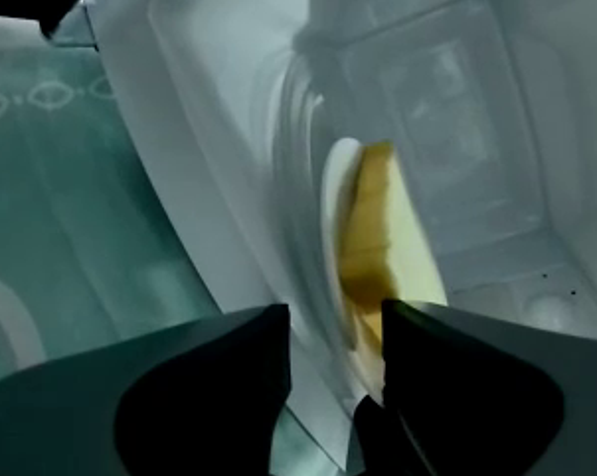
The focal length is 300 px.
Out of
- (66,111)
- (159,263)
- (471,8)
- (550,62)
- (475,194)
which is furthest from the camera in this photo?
(475,194)

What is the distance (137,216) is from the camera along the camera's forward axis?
4.60 inches

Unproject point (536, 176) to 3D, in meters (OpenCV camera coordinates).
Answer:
(0.268, -0.057, 0.272)

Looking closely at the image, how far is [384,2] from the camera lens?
0.206 meters

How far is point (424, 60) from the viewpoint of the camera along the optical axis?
255mm

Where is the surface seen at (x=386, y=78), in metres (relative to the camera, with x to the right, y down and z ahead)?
(0.094, -0.169, 0.277)

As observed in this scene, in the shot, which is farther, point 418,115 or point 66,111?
point 418,115

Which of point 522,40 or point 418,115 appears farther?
point 418,115

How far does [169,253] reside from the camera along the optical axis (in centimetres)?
12.8

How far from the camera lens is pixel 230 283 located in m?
0.119

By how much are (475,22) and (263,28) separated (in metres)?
0.240

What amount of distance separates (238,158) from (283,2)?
0.309 ft

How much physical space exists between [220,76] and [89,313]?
0.321 feet

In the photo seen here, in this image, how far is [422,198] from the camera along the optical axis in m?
0.336

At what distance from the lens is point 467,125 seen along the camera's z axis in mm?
277

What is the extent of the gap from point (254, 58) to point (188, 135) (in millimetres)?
59

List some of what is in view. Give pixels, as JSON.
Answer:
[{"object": "plate", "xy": [333, 208]}]

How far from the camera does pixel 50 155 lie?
88mm
